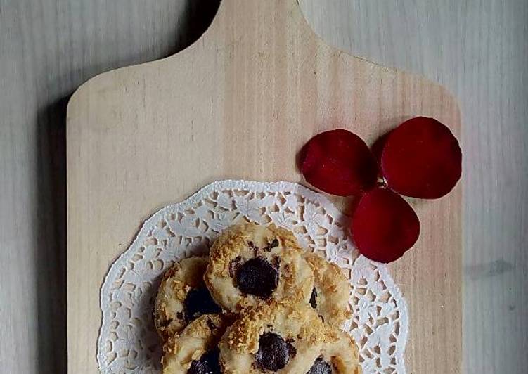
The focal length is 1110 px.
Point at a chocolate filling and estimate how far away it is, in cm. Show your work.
Position in the image: (257, 278)
Endpoints: (237, 271), (277, 283)
Size in the image = sqrt((277 - 237)**2 + (283 - 271)**2) = 42 px
Real size ~ 1.9 cm
Depth = focal length * real size / size in the image = 1110 * 1.9 / 42 = 50.2 cm
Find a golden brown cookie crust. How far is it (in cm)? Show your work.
Position in the image: (253, 248)
Endpoints: (208, 266), (306, 263)
Size in the image = sqrt((306 - 208)**2 + (266 - 263)**2) = 98 px
Real size ~ 4.5 cm
Depth = focal length * real size / size in the image = 1110 * 4.5 / 98 = 51.0 cm
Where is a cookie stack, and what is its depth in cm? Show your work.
Position in the image: (254, 308)
Endpoints: (156, 304), (349, 313)
Size in the image = sqrt((349 - 156)**2 + (313 - 304)**2) = 193 px
Real size ~ 8.9 cm
Depth = focal length * real size / size in the image = 1110 * 8.9 / 193 = 51.2 cm
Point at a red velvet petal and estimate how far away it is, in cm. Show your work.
Position in the image: (422, 159)
Endpoints: (398, 126), (446, 193)
Size in the image = sqrt((446 - 398)**2 + (193 - 126)**2) = 82 px
Real size ~ 4.0 cm
Depth = focal length * real size / size in the image = 1110 * 4.0 / 82 = 54.1 cm
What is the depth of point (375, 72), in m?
0.548
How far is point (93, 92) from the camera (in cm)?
54.9
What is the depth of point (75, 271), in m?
0.549
